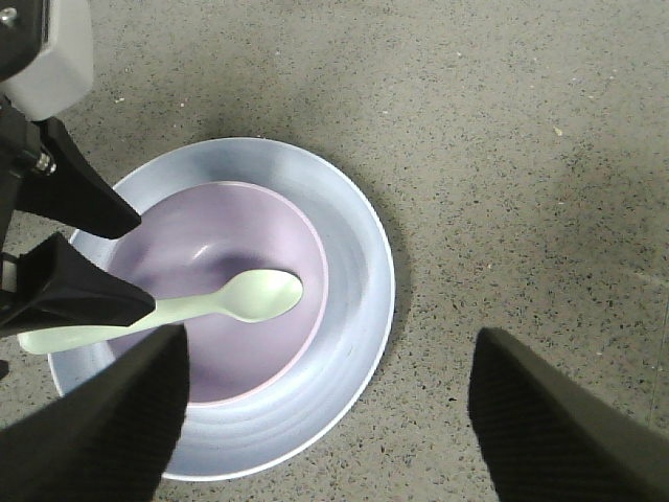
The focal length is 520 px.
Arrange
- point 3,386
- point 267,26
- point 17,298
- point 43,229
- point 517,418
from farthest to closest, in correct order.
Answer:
point 267,26 → point 43,229 → point 3,386 → point 17,298 → point 517,418

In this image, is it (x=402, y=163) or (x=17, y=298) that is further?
(x=402, y=163)

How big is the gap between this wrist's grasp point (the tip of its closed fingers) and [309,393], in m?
0.209

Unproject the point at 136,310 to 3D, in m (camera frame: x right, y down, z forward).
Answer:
(-0.095, 0.038, 0.249)

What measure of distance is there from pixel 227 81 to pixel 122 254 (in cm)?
19.3

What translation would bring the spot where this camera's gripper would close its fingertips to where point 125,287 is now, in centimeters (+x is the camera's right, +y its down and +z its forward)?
(-9.7, -0.4, 12.0)

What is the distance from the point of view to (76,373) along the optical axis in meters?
0.325

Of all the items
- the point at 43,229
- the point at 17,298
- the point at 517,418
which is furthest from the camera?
the point at 43,229

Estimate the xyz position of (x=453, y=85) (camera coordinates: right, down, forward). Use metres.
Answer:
(0.095, -0.118, 0.421)

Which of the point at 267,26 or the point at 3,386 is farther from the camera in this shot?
the point at 267,26

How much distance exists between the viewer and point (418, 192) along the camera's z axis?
381mm

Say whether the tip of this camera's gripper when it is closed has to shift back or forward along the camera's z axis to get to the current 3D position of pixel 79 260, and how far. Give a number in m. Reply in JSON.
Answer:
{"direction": "forward", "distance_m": 0.093}

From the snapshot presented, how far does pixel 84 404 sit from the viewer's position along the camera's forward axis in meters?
0.081

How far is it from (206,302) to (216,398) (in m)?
0.062

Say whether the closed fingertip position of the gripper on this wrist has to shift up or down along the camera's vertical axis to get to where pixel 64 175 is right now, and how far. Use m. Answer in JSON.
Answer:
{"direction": "up", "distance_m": 0.057}

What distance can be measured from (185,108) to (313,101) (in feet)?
0.351

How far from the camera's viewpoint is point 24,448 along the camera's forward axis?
0.068 metres

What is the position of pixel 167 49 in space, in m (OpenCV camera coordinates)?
(-0.149, -0.161, 0.464)

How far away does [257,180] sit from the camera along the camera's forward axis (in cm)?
38.0

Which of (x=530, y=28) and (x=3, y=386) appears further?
(x=530, y=28)

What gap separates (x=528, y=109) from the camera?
40.4 cm

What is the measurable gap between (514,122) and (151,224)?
275 mm

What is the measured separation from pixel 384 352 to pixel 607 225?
17.7cm

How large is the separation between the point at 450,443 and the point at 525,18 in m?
0.348

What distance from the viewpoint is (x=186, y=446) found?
307 millimetres

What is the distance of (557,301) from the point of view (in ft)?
1.110

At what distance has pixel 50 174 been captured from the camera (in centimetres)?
24.5
